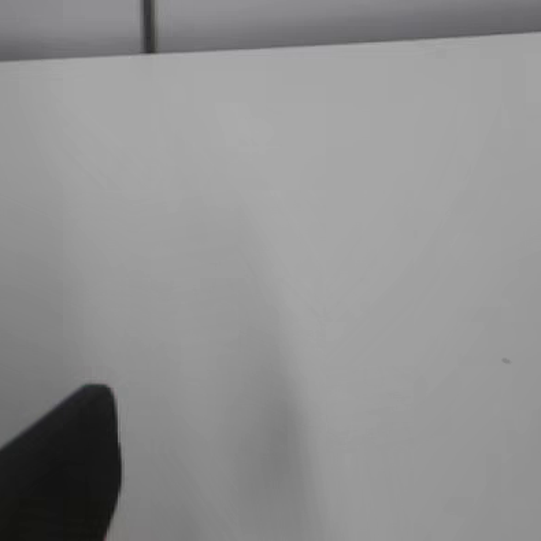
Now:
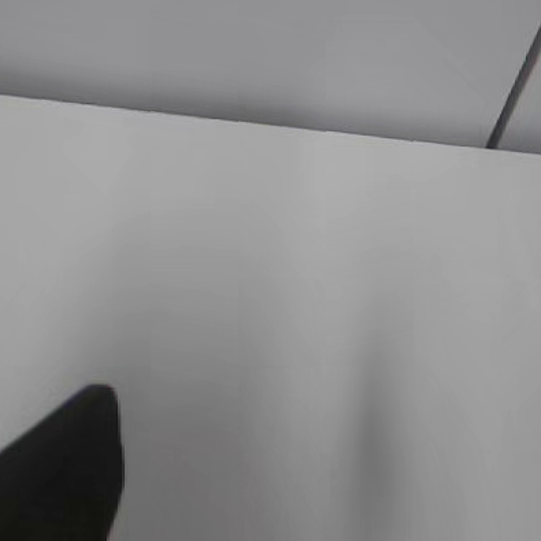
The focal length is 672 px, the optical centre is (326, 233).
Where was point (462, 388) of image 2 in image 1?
[140, 298]
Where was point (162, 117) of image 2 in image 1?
out of view
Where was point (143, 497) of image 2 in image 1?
out of view
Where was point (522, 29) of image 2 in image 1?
out of view
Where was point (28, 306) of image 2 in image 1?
out of view
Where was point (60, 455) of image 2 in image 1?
on the gripper
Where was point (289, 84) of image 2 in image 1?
out of view
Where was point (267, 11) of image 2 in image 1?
out of view
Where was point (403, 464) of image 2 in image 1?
hidden
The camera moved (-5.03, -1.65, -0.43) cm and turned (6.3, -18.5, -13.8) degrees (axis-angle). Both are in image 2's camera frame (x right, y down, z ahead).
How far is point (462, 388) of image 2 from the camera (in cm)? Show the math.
Same point in image 1: (140, 298)
Lens distortion: small
Corrected for the turn = (140, 298) rotated by (-6.3, 18.5, 13.8) degrees = (340, 350)
Disparity in x = 340 − 462 = -122 px
Pixels from centre = 340 − 326 = 14 px
Depth = (focal length × move right − pixels from centre × move ahead) / disparity = (672 × (-5.03) − 14 × (-0.43)) / (-122) = (-3380.16 − (-6.02)) / (-122) = -3374.14 / (-122) = 27.7 cm
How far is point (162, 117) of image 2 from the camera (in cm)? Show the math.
Same point in image 1: out of view, so can't triangulate
Depth by eye ≈ 35.1 cm
